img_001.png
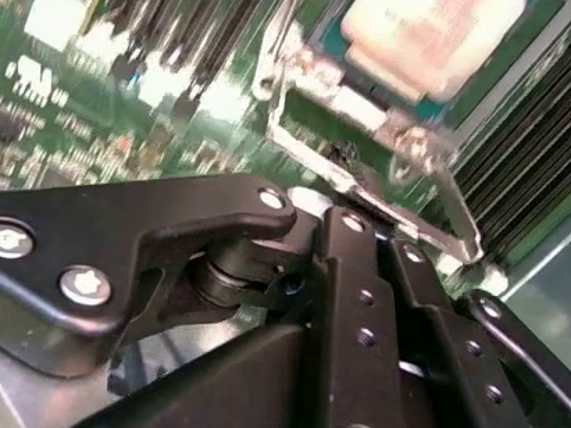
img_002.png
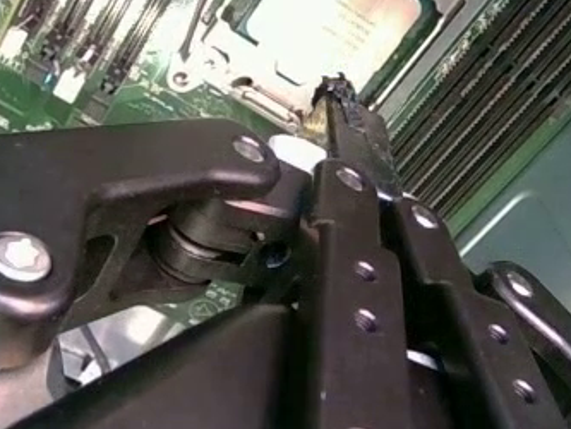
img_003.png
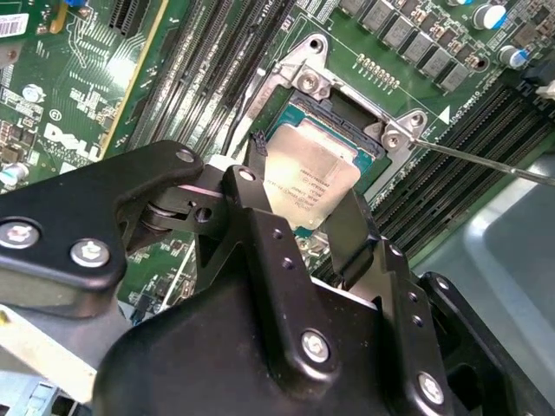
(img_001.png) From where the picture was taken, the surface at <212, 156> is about 20 centimeters away.
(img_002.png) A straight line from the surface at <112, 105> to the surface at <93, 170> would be 15 centimeters long.
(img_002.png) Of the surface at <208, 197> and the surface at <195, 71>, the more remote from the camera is the surface at <195, 71>.
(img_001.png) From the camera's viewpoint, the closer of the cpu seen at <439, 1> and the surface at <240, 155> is the cpu seen at <439, 1>.
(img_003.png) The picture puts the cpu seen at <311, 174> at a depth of 15 centimeters.
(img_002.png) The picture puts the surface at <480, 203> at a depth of 25 centimeters.
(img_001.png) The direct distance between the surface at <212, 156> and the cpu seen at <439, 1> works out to 9 centimeters.
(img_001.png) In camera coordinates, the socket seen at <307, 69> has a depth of 17 centimeters.
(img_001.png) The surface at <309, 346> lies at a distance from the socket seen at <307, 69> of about 11 centimeters.
